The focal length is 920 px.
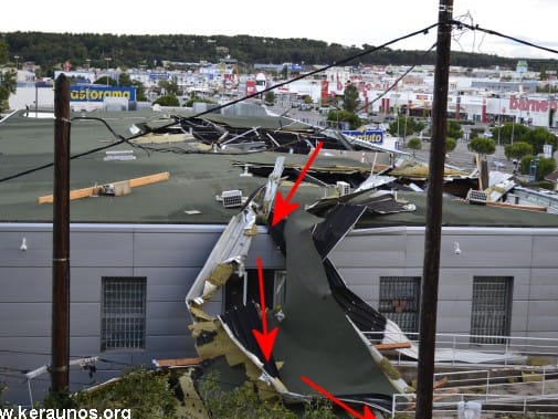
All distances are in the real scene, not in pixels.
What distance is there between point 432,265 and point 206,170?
15.1 metres

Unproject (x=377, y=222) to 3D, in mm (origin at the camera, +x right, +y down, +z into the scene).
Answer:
(1912, 258, 17844)

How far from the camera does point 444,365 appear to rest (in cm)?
1651

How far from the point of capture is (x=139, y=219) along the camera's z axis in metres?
17.6

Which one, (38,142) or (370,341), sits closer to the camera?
(370,341)

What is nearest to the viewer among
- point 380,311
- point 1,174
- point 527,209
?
point 380,311

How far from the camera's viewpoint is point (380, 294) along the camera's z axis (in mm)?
17599

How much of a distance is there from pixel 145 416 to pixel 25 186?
1317 cm

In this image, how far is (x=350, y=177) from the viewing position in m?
25.4

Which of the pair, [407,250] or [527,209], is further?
[527,209]

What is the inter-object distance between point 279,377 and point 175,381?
2.20m

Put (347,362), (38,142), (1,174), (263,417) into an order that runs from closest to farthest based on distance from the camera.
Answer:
(263,417) → (347,362) → (1,174) → (38,142)

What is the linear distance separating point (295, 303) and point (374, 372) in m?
1.84

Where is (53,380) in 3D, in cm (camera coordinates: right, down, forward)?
(-271, 206, 1112)

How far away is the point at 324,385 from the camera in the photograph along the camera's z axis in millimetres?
14360

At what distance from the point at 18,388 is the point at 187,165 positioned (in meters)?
11.4

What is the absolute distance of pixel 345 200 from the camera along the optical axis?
18.4 metres

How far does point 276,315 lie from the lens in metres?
15.4

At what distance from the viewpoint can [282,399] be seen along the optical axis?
13787mm

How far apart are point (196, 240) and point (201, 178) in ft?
23.0

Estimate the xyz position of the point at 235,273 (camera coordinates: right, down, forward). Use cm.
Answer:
(-76, 113, 1622)

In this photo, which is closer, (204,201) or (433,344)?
(433,344)

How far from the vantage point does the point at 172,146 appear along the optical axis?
105 ft
